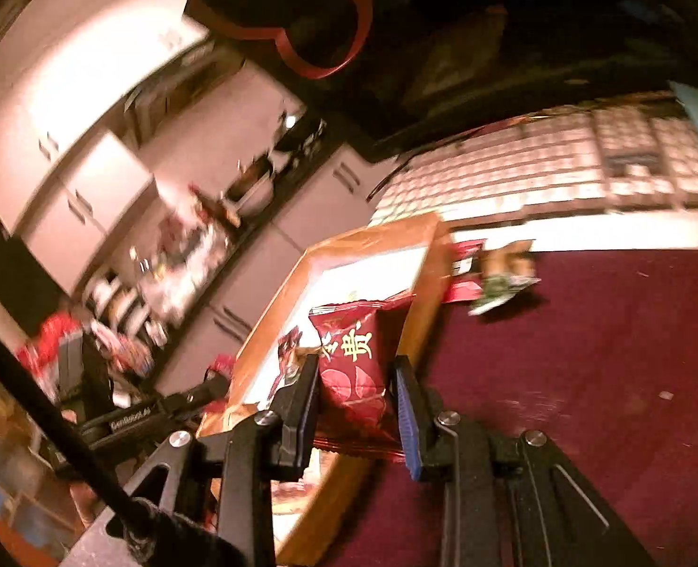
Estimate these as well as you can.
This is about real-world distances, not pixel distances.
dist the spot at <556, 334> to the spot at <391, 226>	20.0 centimeters.
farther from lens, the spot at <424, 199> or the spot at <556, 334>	The spot at <424, 199>.
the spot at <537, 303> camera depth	17.1 centimeters.
